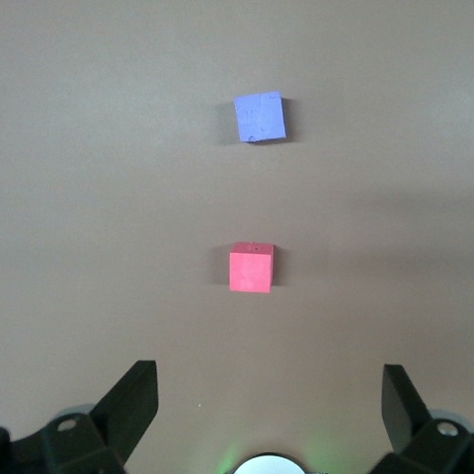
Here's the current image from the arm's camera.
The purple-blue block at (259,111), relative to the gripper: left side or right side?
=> Left
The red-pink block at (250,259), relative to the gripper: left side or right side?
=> Left
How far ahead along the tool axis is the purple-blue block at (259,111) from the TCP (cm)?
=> Approx. 36.1 cm
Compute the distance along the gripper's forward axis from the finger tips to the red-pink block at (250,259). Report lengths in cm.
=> Approx. 39.2 cm
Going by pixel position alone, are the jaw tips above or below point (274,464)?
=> Above
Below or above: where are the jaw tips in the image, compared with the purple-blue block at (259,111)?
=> Below
